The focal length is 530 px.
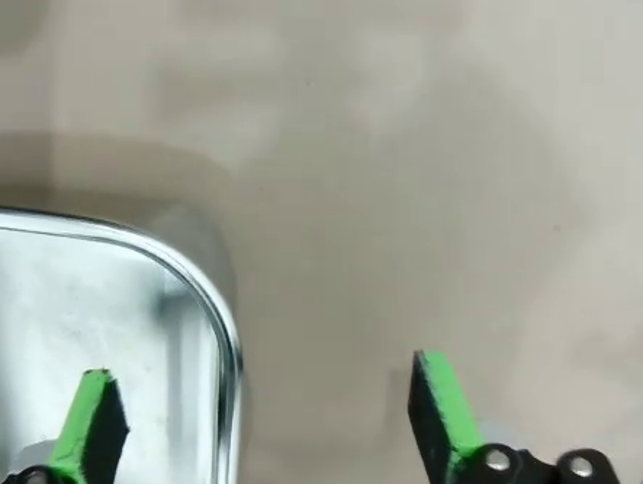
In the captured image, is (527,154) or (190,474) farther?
(190,474)

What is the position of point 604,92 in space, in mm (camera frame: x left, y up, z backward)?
(-87, 46, -142)

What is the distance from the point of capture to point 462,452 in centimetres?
9.9

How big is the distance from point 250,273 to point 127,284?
1.51 inches

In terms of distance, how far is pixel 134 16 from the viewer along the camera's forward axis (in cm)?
13.4

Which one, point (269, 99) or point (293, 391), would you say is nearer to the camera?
point (269, 99)

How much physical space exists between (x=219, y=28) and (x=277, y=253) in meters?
0.07

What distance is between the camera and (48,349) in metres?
0.16

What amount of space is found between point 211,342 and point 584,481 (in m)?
0.11

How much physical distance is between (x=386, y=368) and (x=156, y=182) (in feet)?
0.30

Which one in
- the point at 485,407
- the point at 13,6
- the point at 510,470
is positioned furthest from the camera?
the point at 485,407

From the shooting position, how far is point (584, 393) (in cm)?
16.8

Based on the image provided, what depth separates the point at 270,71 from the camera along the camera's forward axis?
5.48 inches

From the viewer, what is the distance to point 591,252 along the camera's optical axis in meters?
0.15

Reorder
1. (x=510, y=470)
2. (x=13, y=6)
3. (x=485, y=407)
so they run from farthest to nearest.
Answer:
(x=485, y=407) → (x=13, y=6) → (x=510, y=470)

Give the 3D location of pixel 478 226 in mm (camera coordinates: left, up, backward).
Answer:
(-46, 5, -152)

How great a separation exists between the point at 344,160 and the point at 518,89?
55 millimetres

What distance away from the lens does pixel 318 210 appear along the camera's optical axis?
0.15 metres

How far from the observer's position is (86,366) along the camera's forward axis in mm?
161

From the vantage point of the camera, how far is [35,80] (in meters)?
0.14

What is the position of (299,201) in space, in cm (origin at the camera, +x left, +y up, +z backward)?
(0.6, 1.1, -14.9)

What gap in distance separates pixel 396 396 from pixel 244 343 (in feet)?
0.17

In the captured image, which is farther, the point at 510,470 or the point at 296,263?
the point at 296,263
